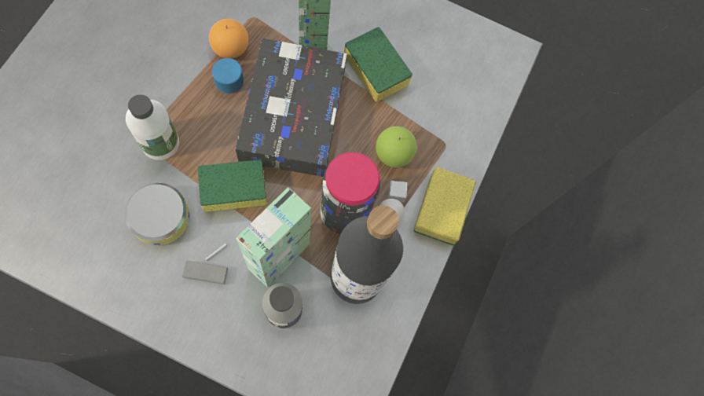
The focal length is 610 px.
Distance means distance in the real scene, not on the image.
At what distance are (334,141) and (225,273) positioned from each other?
260mm

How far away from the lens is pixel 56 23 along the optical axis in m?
0.97

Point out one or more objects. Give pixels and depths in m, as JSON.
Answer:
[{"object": "block", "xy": [205, 272], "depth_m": 0.856}, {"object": "can", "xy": [157, 214], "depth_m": 0.854}, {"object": "sponge", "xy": [377, 64], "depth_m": 0.956}]

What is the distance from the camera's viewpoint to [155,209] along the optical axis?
85.6 centimetres

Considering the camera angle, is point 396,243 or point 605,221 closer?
point 396,243

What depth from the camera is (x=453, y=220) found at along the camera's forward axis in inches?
35.06

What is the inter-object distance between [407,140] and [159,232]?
1.231ft

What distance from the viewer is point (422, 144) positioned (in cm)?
95.7

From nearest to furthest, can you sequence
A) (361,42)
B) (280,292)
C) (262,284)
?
(280,292) → (262,284) → (361,42)

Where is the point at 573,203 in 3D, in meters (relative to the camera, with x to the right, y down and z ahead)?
(0.495, 0.011, 1.366)

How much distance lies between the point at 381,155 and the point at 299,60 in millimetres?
192

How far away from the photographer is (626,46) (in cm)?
213.8

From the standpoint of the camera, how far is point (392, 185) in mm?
906

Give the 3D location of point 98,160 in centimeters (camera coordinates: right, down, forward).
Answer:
(-37.6, -5.5, 90.8)

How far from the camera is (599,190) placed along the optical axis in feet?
4.05

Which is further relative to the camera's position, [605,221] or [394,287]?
[605,221]

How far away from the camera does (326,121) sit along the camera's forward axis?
90.1cm

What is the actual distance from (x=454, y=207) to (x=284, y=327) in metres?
0.30
